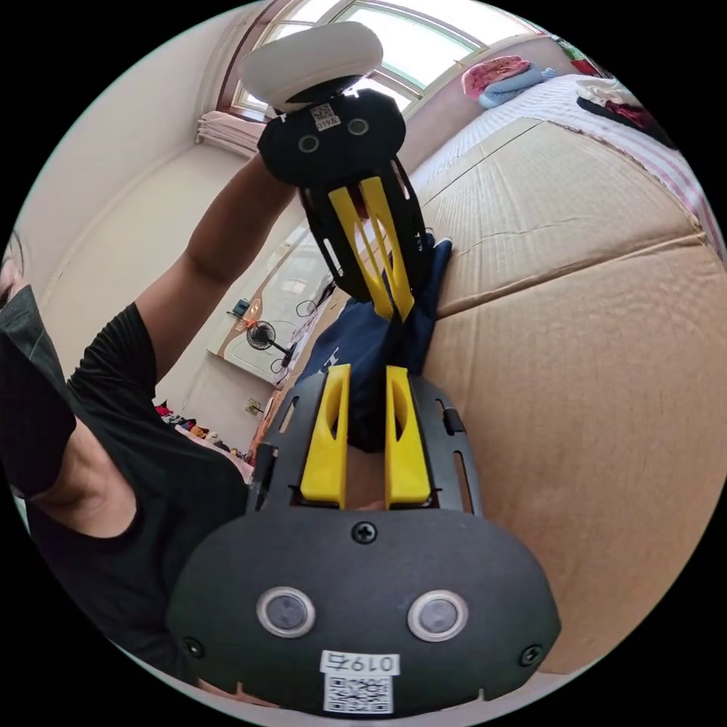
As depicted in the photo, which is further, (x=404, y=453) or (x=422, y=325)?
(x=422, y=325)

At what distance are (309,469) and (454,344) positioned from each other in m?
0.152

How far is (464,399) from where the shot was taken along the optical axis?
5.49 inches

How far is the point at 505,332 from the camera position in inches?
5.10

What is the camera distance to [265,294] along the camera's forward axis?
144.5cm

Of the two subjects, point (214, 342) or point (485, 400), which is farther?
point (214, 342)

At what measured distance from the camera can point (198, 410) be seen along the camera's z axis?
1188 millimetres

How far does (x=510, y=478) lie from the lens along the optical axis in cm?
8.9

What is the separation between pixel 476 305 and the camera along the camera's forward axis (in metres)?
0.166

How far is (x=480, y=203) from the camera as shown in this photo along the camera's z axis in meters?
0.223

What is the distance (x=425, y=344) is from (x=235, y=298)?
1653 millimetres

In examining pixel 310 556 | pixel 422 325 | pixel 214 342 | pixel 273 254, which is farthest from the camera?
pixel 273 254

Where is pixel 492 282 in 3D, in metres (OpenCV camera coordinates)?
(0.113, -0.076, 0.156)

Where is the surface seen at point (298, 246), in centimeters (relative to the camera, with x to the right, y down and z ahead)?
(-57.2, -109.0, 165.0)

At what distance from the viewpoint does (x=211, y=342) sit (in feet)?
4.112

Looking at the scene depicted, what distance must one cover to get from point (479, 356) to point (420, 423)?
0.093m

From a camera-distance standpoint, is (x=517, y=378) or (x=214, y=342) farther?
(x=214, y=342)

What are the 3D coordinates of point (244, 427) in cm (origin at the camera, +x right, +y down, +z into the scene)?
(-82.1, 40.2, 130.6)

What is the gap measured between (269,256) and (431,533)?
1.974 meters

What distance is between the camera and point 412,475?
64mm

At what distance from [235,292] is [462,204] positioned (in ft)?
5.359

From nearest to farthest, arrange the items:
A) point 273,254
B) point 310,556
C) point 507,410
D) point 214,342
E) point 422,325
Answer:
point 310,556
point 507,410
point 422,325
point 214,342
point 273,254

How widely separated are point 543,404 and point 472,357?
0.067m
